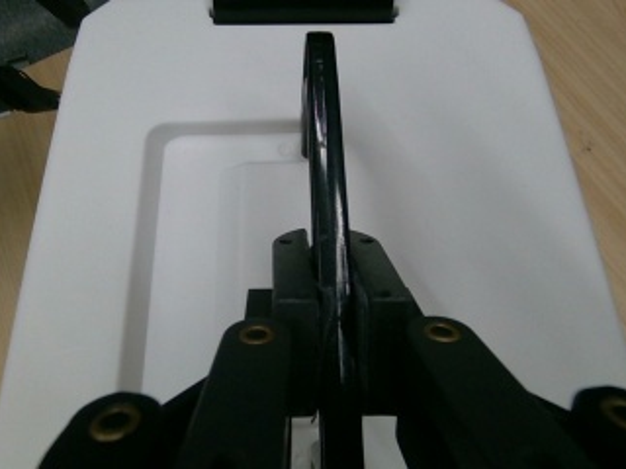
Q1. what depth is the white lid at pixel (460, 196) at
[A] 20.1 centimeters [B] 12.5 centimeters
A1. B

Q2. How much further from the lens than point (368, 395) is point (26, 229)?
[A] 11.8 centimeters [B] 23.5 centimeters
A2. B

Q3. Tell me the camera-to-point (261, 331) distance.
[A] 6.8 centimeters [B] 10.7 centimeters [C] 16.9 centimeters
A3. A

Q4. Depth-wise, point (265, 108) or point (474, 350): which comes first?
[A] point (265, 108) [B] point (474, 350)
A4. B

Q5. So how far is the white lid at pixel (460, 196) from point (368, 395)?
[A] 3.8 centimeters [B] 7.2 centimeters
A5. B

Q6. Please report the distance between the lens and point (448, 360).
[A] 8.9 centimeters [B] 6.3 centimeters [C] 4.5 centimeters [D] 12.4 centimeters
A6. B

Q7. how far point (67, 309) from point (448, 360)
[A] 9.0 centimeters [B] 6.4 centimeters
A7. A

